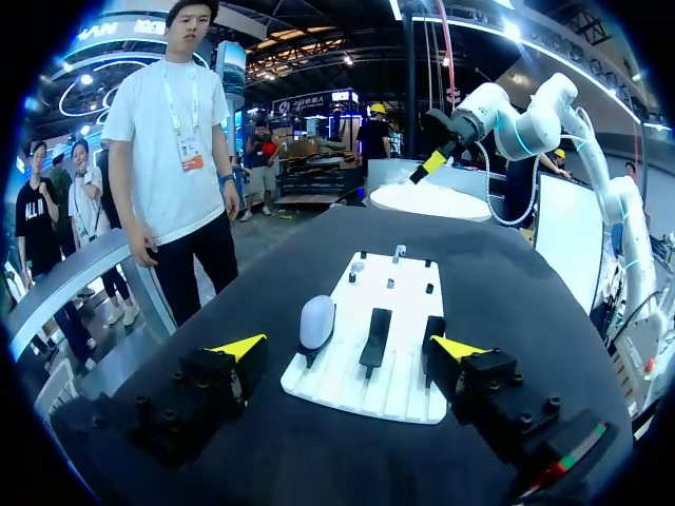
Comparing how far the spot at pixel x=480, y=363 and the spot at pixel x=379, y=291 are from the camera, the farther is the spot at pixel x=379, y=291.
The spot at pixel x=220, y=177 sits 71 centimetres from the camera.
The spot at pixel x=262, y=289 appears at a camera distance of 33 centimetres.
